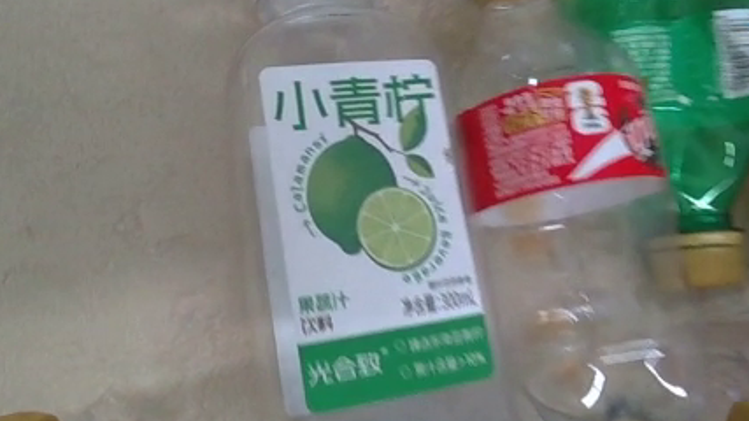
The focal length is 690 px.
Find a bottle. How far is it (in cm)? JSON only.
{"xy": [360, 262], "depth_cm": 18.3}
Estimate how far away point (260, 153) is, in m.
0.185
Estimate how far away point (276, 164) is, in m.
0.183
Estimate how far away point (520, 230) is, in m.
0.241
